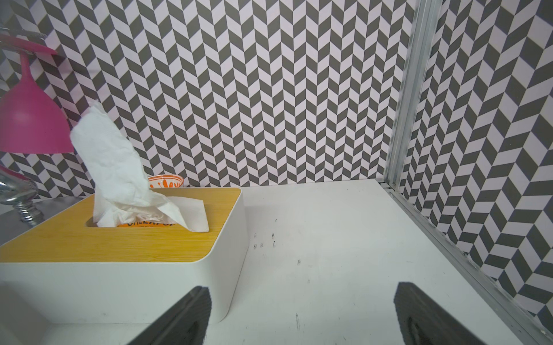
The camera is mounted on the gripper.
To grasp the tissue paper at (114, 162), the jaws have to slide left.
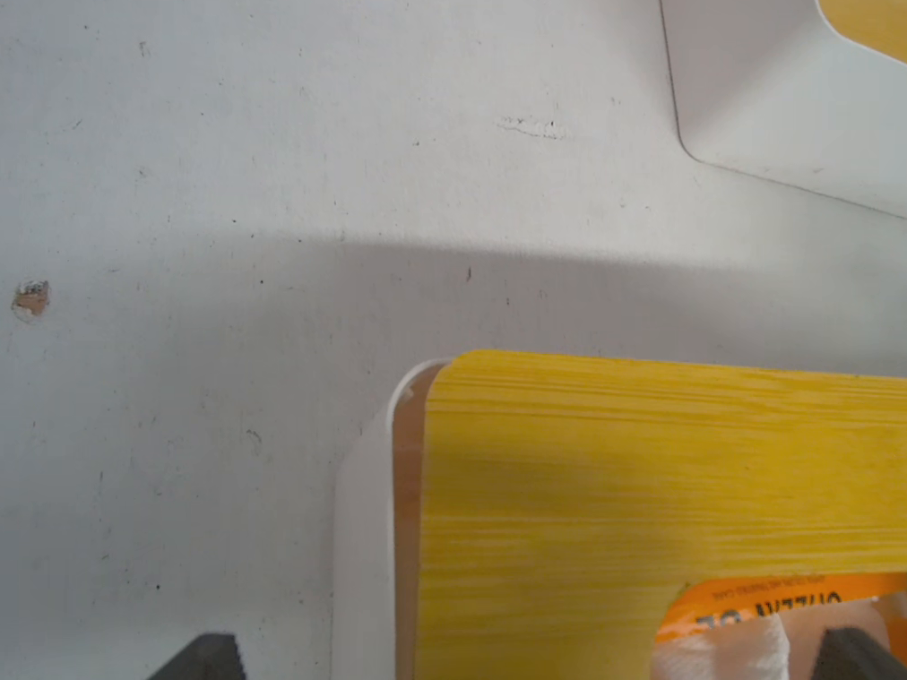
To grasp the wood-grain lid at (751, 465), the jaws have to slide right.
